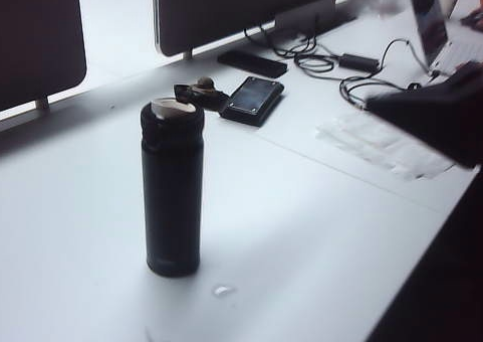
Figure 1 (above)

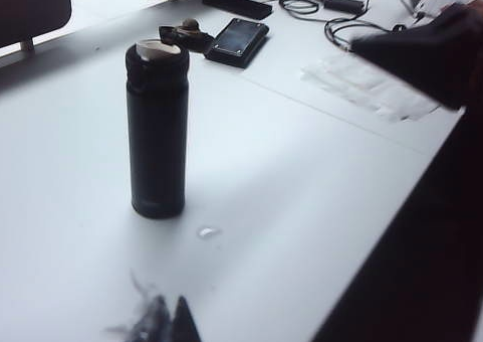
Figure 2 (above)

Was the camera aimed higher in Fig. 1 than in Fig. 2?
yes
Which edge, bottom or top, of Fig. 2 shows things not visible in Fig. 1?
bottom
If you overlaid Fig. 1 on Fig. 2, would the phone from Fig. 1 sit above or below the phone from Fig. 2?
below
